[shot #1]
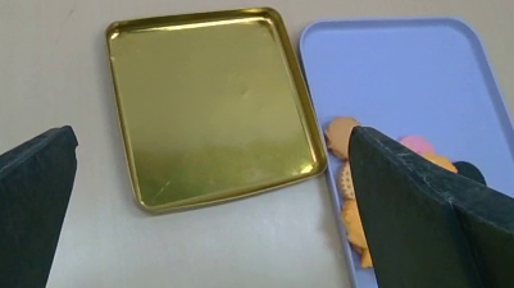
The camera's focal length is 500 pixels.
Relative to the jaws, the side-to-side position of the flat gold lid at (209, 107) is 1.4 cm left.
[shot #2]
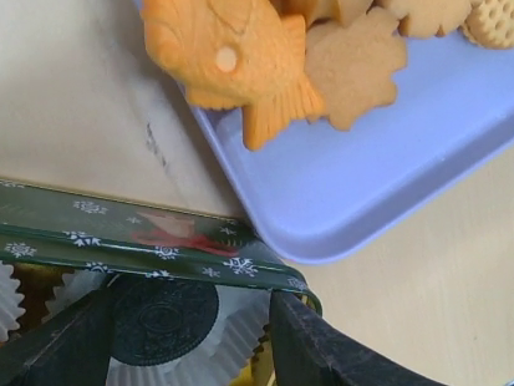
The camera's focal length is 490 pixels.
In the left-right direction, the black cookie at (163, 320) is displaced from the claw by 1.0 cm left.
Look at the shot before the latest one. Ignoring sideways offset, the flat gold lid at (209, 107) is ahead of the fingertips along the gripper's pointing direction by 18.6 cm.
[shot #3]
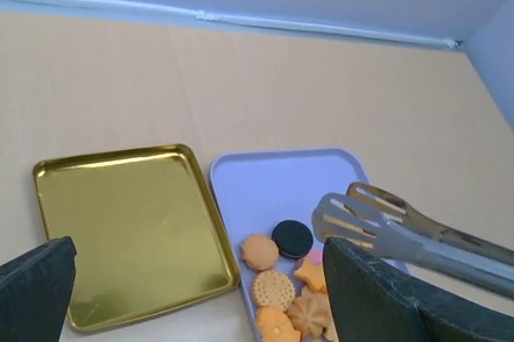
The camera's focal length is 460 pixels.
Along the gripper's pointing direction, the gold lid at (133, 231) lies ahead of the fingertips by 18.0 cm.
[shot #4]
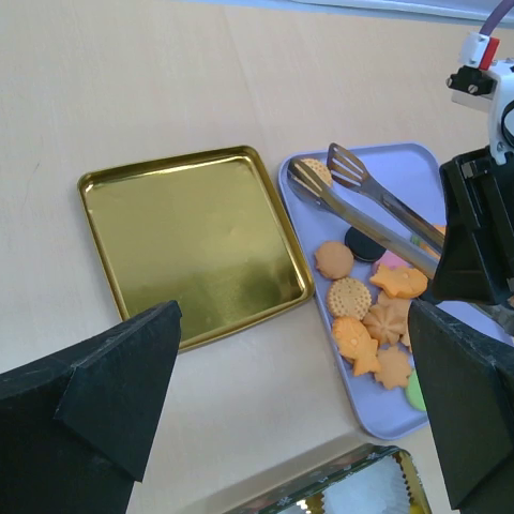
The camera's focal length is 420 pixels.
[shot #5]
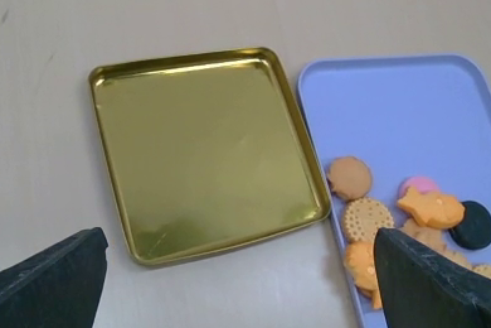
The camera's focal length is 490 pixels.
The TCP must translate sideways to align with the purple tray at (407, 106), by 15.6 cm right.
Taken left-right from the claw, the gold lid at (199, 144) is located 4.4 cm left.
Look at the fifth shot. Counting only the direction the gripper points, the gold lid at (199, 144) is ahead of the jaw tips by 21.0 cm.
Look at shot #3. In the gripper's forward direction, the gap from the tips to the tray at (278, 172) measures 29.2 cm.
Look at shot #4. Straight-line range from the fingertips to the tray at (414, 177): 41.0 cm.
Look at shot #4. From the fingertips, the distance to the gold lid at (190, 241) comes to 26.5 cm.
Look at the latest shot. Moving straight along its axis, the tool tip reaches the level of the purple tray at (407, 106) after 29.1 cm.
